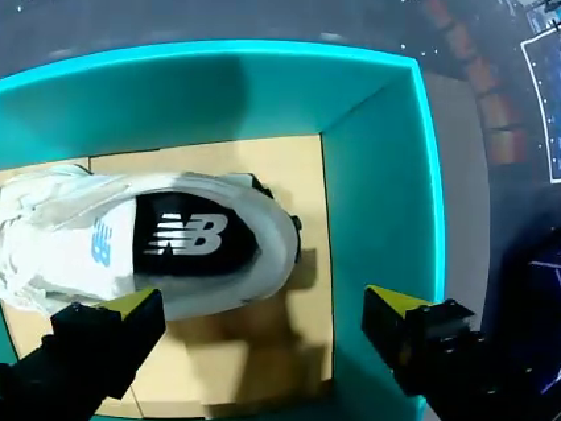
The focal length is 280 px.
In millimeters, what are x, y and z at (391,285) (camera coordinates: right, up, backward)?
(72, -49, -167)

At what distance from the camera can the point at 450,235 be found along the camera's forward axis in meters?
0.311

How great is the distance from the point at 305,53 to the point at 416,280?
131 millimetres

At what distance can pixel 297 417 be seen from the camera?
233 millimetres

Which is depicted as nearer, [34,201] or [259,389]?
[34,201]

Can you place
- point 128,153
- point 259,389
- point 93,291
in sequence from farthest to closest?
point 259,389, point 128,153, point 93,291

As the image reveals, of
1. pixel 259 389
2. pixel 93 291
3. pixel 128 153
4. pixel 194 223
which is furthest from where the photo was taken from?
pixel 259 389

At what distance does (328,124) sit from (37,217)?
22.0 cm

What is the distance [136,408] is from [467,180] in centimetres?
48.3

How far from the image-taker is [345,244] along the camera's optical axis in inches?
8.97

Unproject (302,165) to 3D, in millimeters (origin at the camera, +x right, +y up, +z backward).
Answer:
(20, 40, -248)

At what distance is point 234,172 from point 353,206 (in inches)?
3.99

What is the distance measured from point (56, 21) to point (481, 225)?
0.608 meters

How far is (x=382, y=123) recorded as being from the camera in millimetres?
159

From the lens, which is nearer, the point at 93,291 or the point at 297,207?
the point at 93,291

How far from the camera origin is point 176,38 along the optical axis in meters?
0.222

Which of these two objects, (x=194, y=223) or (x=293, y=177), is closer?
(x=194, y=223)

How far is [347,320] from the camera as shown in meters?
0.229

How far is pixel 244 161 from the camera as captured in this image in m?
0.234

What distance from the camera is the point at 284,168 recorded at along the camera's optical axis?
243mm

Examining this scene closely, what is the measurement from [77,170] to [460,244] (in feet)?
1.424

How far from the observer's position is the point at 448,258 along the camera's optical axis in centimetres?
31.1

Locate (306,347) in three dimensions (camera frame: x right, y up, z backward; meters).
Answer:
(0.027, -0.135, -0.252)
